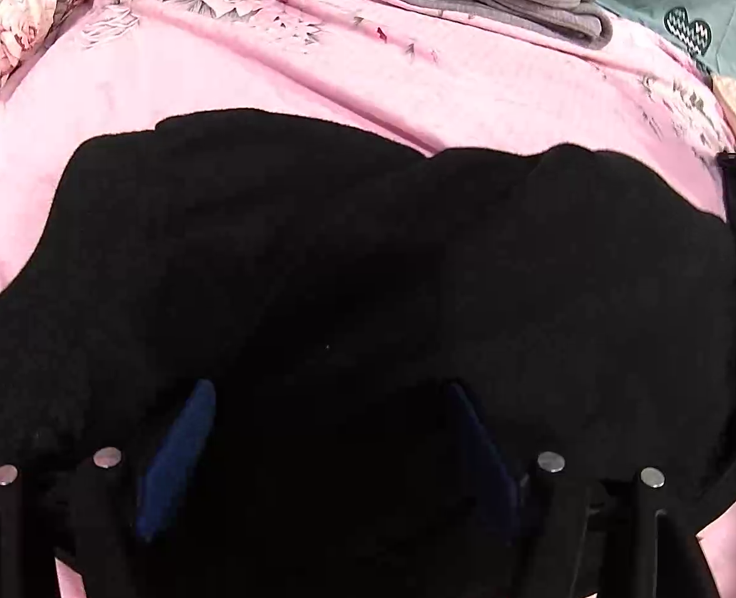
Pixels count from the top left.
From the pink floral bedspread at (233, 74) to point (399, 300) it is 17.8 centimeters.
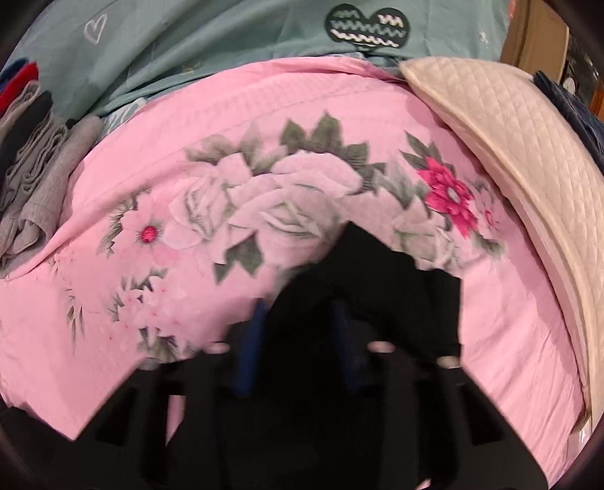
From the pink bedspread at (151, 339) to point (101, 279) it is 7.2 centimeters.
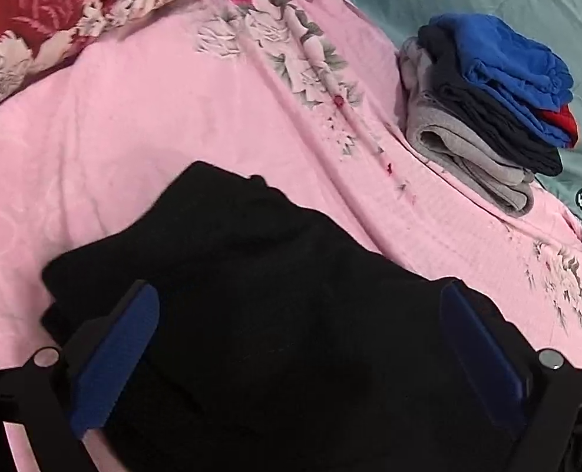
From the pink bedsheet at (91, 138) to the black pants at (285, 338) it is 17.2 centimeters.
